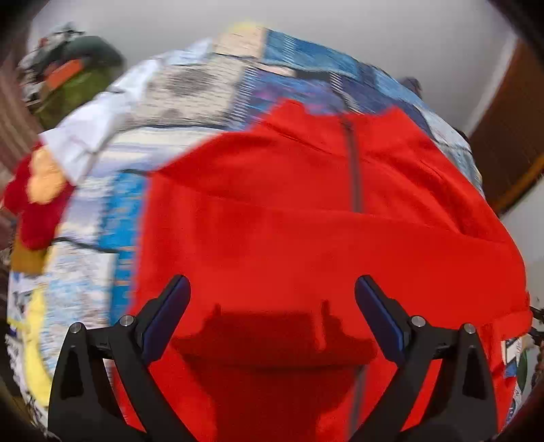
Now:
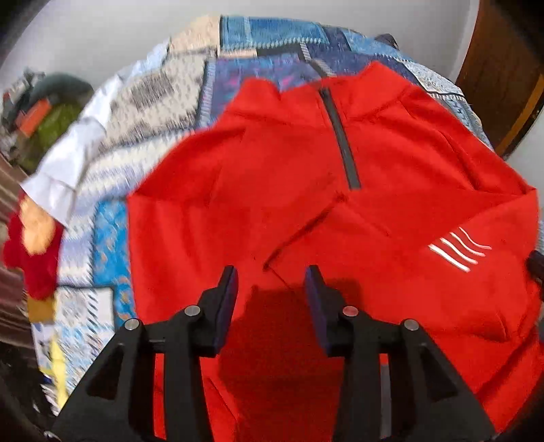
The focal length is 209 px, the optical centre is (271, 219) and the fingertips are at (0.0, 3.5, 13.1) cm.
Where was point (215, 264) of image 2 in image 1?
[224, 252]
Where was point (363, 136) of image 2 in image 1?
[374, 170]
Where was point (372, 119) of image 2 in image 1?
[385, 157]
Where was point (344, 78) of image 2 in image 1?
[366, 115]
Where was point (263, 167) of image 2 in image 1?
[283, 177]
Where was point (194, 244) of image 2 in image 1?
[207, 230]
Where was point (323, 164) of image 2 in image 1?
[336, 186]
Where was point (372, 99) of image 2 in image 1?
[388, 140]
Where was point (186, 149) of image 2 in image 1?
[216, 146]
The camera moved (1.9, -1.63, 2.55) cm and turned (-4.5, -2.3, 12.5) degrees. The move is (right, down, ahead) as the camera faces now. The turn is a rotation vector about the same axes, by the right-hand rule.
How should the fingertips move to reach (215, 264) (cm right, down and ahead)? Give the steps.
In image 1: (224, 252)
Lens distortion: small
Corrected for the turn = (224, 252) rotated by (4.5, 2.3, -12.5) degrees = (239, 244)
Parallax in x = 239 - 215 = 24 px
Pixels from centre = 239 - 271 = -32 px
Depth = (focal length * move right - pixels from centre * move ahead) / parallax = (209 * 1.9 - (-32) * 2.55) / 24 = (397.1 - (-81.6)) / 24 = 478.7 / 24 = 19.9 cm
Right of the camera ≈ -5.6 cm
Down from the camera ≈ 4.5 cm
From the fingertips = (right, down, depth) - fingertips = (-5.6, 4.5, 19.9) - (0.0, 3.5, 13.1) = (-5.6, 1.0, 6.8) cm
Between the fingers? no
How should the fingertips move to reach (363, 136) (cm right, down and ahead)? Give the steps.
In image 1: (374, 170)
Lens distortion: too large to triangulate
Estimated depth ≈ 18.0 cm
Right of the camera ≈ 9.0 cm
Down from the camera ≈ -8.2 cm
From the fingertips = (right, down, depth) - fingertips = (9.0, -8.2, 18.0) - (0.0, 3.5, 13.1) = (9.0, -11.7, 4.9) cm
Between the fingers? no
